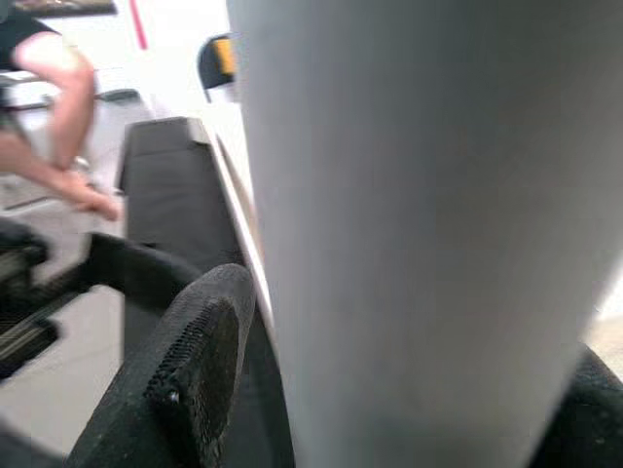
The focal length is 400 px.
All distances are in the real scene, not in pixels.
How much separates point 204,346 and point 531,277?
51mm

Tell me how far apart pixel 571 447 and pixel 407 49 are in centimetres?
6.2

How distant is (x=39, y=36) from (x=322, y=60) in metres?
1.300

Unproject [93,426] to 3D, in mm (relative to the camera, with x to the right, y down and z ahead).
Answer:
(-31, 28, 56)

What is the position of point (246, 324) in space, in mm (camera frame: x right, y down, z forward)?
(-15, 22, 91)

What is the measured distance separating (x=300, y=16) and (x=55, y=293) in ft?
0.560

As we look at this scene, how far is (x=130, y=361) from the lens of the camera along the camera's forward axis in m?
0.063

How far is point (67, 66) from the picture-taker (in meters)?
1.046

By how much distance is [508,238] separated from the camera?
0.148ft

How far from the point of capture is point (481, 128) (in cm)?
3.9

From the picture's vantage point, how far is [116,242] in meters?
0.173

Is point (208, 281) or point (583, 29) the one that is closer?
point (583, 29)

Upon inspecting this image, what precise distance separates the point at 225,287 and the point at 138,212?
35.4 cm

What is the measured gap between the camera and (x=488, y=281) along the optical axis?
0.050 meters

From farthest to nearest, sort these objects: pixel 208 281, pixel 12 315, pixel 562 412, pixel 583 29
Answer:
pixel 12 315 > pixel 208 281 > pixel 562 412 > pixel 583 29

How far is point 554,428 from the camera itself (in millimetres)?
62

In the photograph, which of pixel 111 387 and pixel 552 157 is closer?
pixel 552 157

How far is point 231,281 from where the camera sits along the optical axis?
87mm

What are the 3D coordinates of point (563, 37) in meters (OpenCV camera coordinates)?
(0.022, -0.017, 0.034)

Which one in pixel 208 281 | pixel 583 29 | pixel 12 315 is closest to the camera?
pixel 583 29

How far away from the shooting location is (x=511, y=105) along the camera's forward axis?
0.038 meters

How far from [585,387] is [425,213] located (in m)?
0.042
